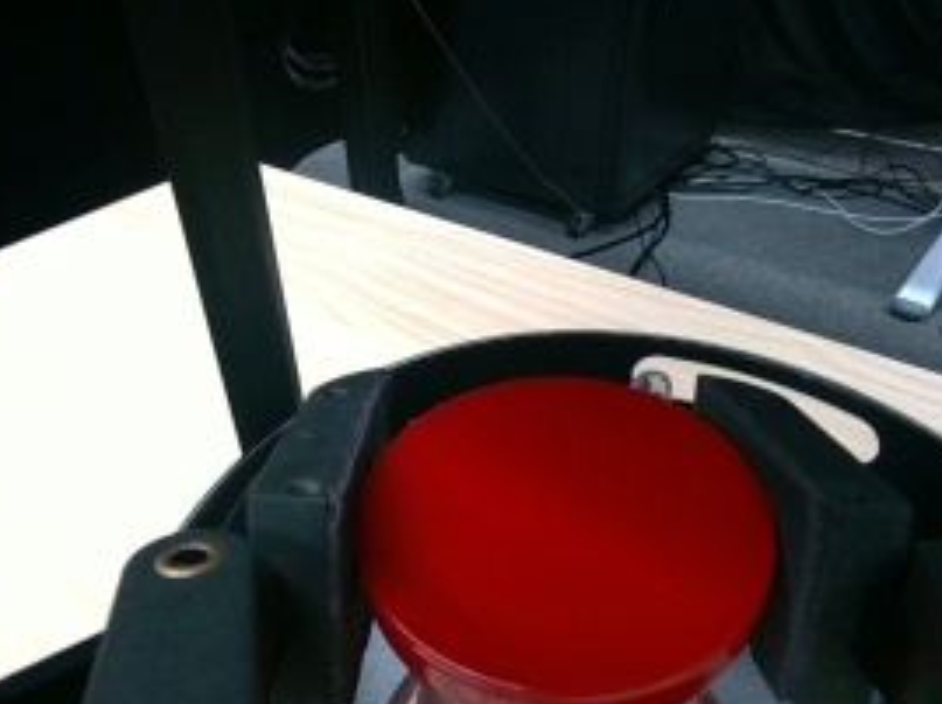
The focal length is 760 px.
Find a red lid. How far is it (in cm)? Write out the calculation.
Position in the image: (569, 548)
Edge pixels: (362, 555), (772, 555)
Size in the image = 772 - 362 = 410 px
Real size ≈ 3.9 cm
Distance = focal length · real size / size in the image = 760 · 3.9 / 410 = 7.2 cm
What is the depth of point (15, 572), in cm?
25.5
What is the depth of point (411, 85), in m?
1.731
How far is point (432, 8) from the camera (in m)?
1.599
